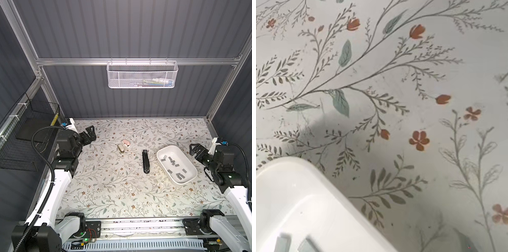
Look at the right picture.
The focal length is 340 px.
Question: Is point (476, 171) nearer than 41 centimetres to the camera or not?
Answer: Yes

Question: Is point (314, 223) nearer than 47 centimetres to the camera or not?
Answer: Yes

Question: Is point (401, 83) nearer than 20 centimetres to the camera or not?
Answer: No

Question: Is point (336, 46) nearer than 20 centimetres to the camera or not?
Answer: No

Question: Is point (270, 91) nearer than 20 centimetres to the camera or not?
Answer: No

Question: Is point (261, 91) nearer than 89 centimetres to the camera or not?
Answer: Yes

